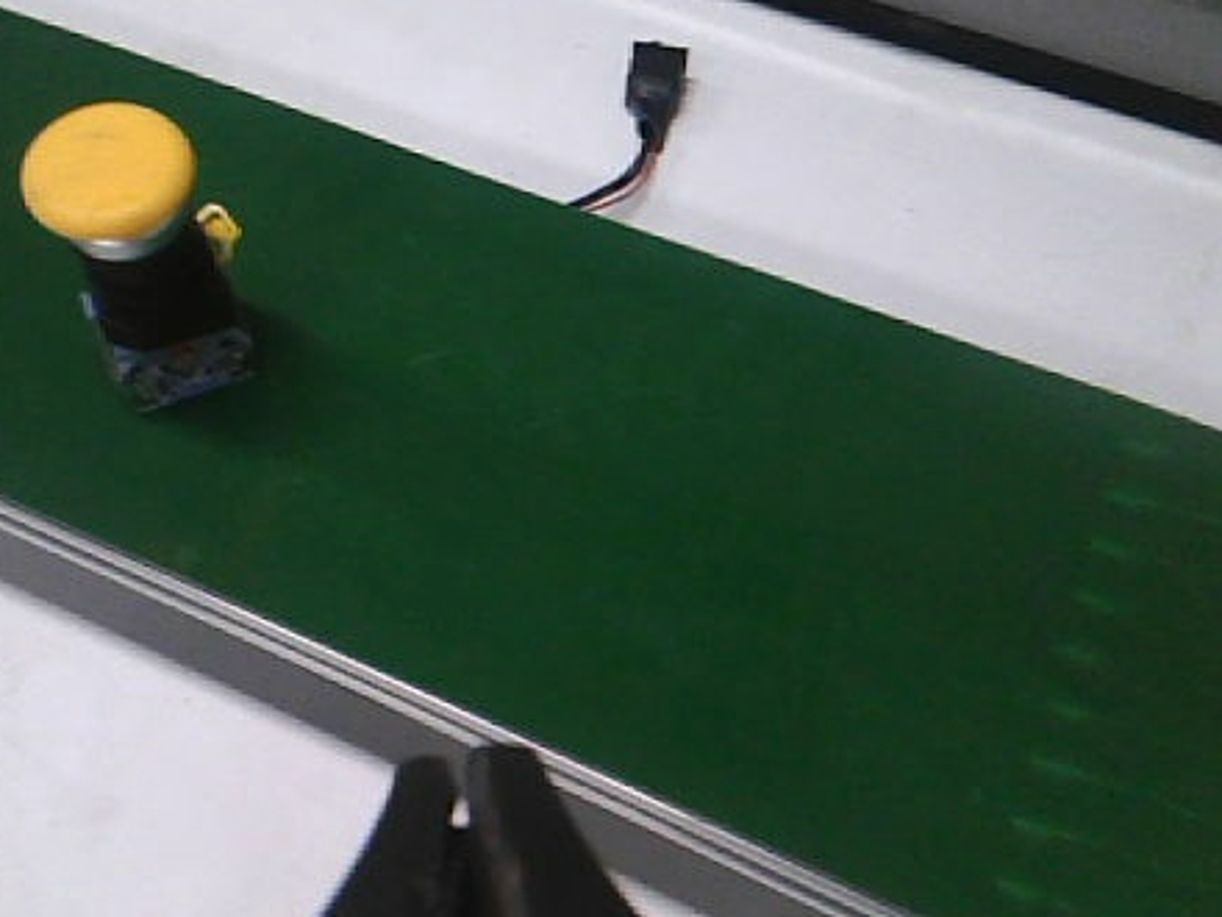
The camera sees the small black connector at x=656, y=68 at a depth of 484 mm.
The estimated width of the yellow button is 35 mm.
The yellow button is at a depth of 282 mm.
